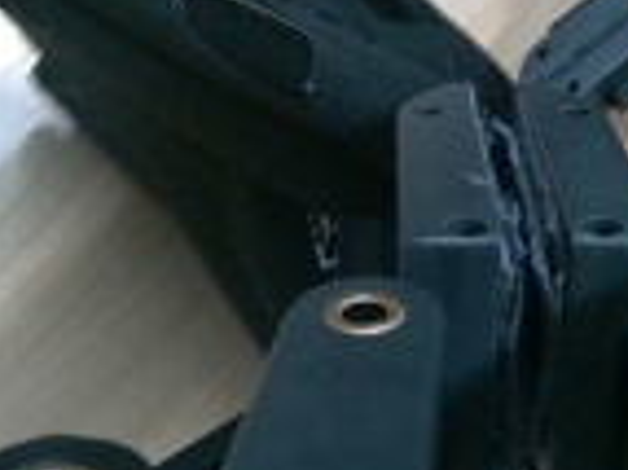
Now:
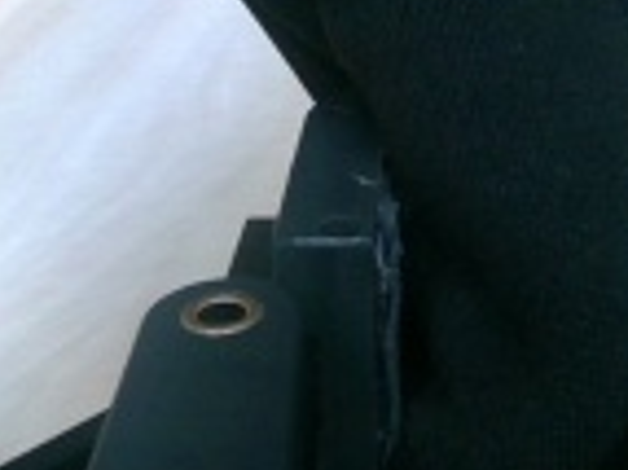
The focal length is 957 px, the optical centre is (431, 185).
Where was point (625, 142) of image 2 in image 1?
moved
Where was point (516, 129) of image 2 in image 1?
moved
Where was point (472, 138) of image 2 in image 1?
moved
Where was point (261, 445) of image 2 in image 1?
on the gripper
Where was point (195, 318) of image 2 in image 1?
on the gripper
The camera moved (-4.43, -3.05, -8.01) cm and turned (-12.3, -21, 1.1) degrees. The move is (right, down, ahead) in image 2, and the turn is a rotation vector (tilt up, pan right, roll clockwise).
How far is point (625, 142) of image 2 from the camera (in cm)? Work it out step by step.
Same point in image 1: it moved, so can't triangulate
Depth by eye: about 8.9 cm
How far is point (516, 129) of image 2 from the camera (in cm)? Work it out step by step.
Same point in image 1: it moved, so can't triangulate
Depth by eye: about 8.9 cm
